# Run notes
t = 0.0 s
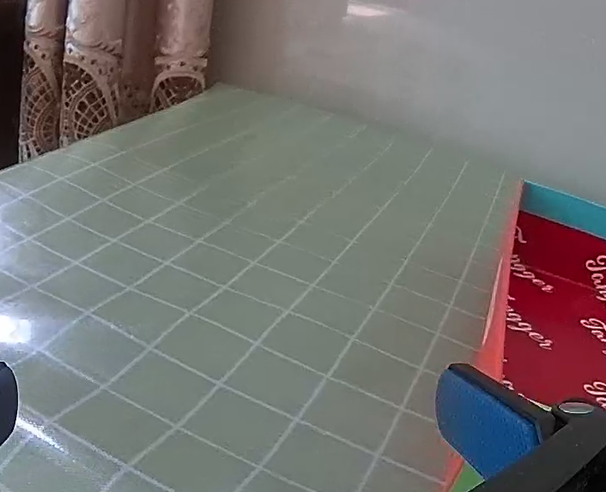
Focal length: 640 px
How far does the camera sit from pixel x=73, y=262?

319mm.

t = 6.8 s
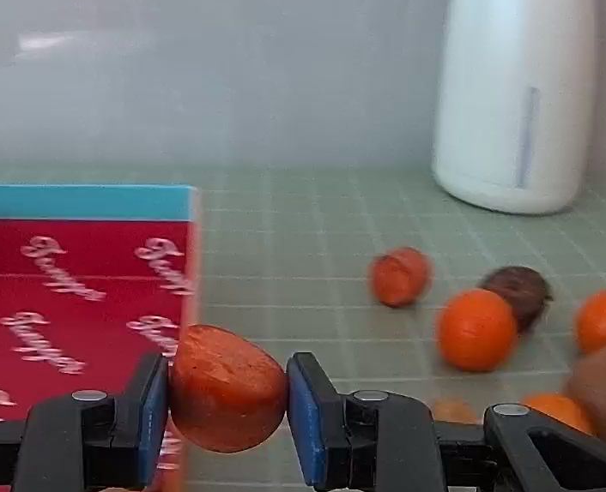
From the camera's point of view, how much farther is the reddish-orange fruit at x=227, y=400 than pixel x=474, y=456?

28mm.

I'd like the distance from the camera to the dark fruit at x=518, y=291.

320mm.

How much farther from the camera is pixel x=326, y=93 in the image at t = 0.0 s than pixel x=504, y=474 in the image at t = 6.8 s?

600mm.

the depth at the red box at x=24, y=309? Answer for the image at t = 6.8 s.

313mm.

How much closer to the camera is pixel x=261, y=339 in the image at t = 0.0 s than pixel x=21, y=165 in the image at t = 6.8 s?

266mm.

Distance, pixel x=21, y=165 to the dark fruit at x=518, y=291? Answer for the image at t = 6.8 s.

457mm.

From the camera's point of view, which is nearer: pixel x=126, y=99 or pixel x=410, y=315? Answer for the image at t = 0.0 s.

Pixel x=410, y=315.

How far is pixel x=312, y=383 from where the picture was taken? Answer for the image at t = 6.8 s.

121mm.

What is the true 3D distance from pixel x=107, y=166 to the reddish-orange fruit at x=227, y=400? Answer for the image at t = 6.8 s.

472mm.

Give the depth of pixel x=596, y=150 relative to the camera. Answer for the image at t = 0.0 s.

589mm.

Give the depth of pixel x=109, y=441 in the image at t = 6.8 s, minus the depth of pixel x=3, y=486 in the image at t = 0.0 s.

-93mm.

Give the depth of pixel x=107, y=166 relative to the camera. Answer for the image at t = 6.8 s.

556mm.

